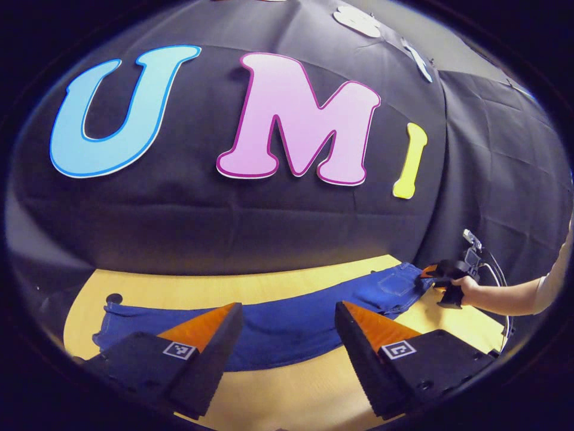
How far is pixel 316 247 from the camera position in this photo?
0.514 metres

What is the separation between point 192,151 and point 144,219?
186 mm

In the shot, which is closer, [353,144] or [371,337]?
[371,337]

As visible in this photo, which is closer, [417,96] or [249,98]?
[249,98]

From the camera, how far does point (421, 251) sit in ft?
2.558

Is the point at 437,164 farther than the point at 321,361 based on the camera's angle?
Yes

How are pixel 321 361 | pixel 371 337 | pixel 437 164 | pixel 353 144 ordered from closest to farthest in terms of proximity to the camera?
pixel 371 337 → pixel 321 361 → pixel 353 144 → pixel 437 164

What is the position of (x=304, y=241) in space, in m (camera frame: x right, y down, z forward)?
(0.044, 0.076, 0.486)

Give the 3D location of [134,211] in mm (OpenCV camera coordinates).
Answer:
(-303, -11, 292)

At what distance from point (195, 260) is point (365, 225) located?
48.4 cm

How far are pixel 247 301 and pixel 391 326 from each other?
41.3 centimetres

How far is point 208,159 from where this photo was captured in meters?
0.305

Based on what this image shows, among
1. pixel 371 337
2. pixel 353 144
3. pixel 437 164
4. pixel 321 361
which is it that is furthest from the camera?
pixel 437 164

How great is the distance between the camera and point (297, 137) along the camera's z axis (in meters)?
0.342

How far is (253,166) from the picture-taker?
0.336 metres

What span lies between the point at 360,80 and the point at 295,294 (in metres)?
0.660

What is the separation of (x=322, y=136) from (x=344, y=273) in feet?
1.528

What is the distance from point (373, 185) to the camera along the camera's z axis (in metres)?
0.477

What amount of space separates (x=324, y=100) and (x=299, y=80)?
0.072 m

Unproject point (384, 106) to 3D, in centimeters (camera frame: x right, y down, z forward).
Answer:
(26.6, -34.1, 39.6)

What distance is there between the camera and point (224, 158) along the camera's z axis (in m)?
0.312

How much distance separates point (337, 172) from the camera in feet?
1.345

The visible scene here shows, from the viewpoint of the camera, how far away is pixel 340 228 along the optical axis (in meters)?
0.509
